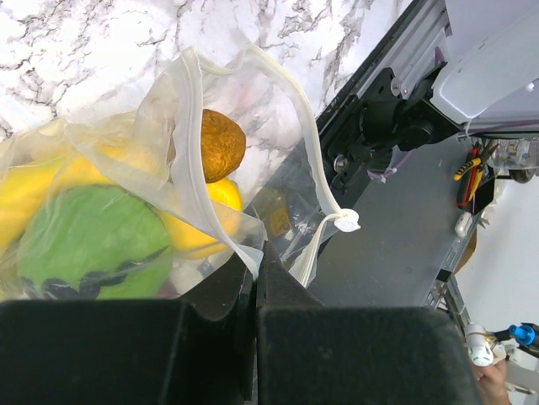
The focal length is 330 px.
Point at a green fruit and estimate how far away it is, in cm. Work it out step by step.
Location: (94, 244)
Endpoints: (20, 242), (170, 242)
Apparent span = 170 − 20 = 150 px
Physical span ≈ 10.3 cm
Distance from the camera = focal length × physical span / apparent span = 330 × 10.3 / 150 = 22.7 cm
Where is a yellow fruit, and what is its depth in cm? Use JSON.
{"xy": [188, 240], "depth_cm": 23.2}
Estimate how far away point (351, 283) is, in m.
0.555
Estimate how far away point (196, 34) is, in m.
0.322
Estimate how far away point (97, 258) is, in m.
0.231
